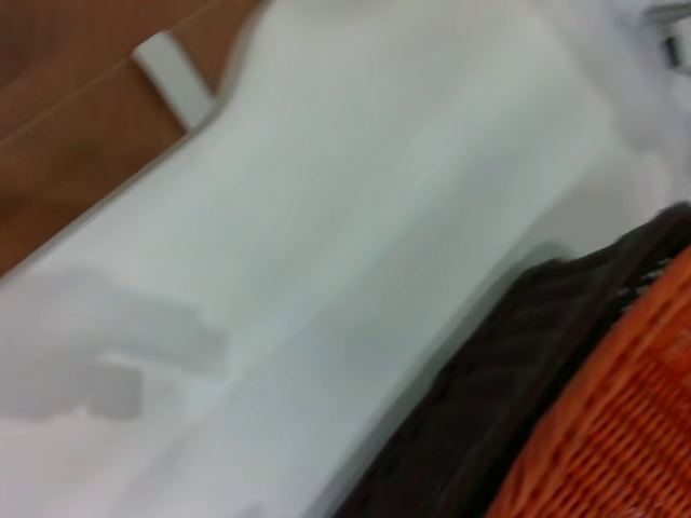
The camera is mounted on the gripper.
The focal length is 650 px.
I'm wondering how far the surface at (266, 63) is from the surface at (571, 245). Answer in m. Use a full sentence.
A string stretched from the surface at (571, 245) to the surface at (266, 63) would measure 0.209 metres.
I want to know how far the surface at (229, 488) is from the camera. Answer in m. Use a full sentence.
Looking through the camera, the surface at (229, 488) is about 0.281 metres away.
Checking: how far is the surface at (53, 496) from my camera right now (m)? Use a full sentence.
The surface at (53, 496) lies at roughly 0.257 metres from the camera.
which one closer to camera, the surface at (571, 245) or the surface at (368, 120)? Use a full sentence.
Between the surface at (368, 120) and the surface at (571, 245), the nearer to the camera turns out to be the surface at (368, 120).
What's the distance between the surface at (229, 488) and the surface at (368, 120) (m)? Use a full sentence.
In the real scene, the surface at (229, 488) and the surface at (368, 120) are separated by 0.180 metres, point to point.
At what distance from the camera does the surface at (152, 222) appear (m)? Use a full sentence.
The camera's distance to the surface at (152, 222) comes out to 0.273 metres.
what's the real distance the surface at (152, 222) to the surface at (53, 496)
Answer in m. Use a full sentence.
The straight-line distance between the surface at (152, 222) and the surface at (53, 496) is 0.114 metres.
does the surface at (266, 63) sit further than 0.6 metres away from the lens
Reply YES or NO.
NO
